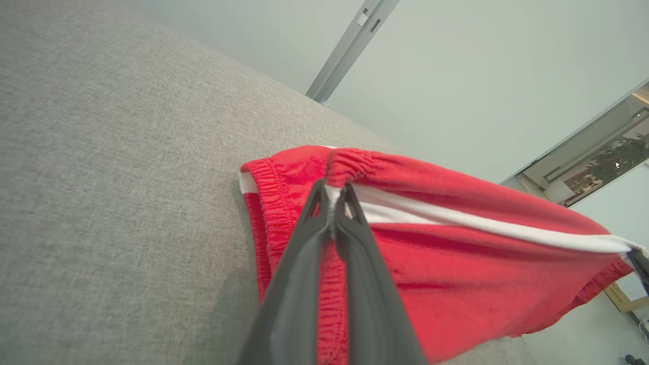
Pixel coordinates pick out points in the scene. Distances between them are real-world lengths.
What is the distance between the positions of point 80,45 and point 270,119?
0.543 feet

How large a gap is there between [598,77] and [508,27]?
1.643 feet

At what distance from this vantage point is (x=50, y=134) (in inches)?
5.23

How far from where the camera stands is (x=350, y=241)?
7.5cm

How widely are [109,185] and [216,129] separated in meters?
0.092

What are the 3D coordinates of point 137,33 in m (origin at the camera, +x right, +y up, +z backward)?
(-0.192, 0.141, -0.242)

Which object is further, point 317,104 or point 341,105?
point 341,105

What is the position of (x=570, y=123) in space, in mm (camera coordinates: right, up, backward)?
(1007, 199, -988)

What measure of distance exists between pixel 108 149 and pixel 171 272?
0.288 ft

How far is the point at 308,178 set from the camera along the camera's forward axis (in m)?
0.181

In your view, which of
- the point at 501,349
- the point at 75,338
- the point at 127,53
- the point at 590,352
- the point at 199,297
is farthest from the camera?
the point at 590,352

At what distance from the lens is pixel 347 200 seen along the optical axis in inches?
3.70

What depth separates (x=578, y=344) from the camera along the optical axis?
1.241ft

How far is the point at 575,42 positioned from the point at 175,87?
1.098m

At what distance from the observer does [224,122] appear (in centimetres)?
22.3

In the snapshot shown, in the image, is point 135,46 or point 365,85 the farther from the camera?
point 365,85

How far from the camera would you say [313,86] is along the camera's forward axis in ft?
2.297

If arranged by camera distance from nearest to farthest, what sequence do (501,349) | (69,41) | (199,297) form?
(199,297)
(69,41)
(501,349)

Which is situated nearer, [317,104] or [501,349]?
[501,349]

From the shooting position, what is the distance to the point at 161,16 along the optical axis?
20.44 inches

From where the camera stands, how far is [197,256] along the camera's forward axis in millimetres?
139

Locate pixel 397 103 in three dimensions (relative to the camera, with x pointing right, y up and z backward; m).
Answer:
(0.229, 0.222, -0.791)

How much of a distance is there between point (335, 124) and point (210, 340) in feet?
0.999
